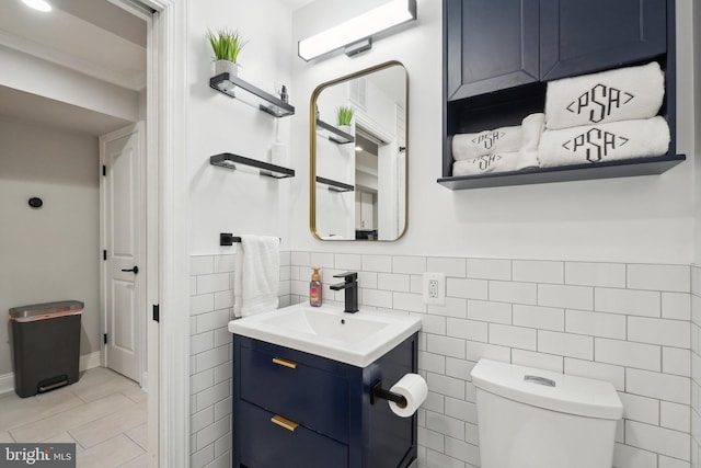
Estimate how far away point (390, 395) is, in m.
1.071
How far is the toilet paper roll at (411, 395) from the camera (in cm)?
106.7
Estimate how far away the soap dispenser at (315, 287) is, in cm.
171.4
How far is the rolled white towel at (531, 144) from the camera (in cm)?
114.8
